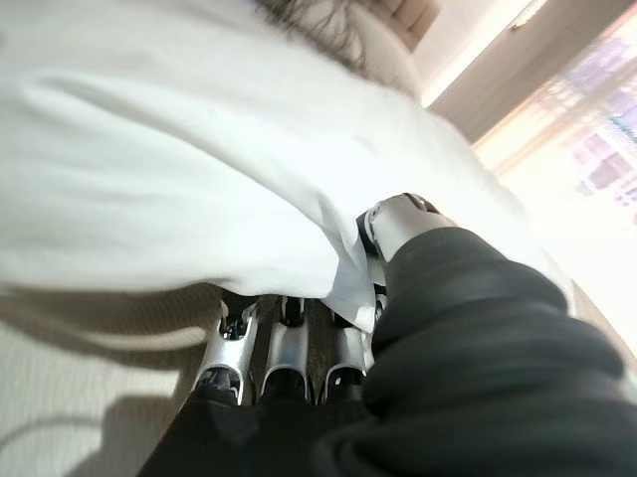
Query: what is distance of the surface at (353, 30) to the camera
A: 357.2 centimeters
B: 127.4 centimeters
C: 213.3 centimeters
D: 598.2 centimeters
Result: B: 127.4 centimeters
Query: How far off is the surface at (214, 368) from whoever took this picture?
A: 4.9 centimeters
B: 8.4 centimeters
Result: B: 8.4 centimeters
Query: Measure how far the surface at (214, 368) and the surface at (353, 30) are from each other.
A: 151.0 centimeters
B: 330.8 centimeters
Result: A: 151.0 centimeters
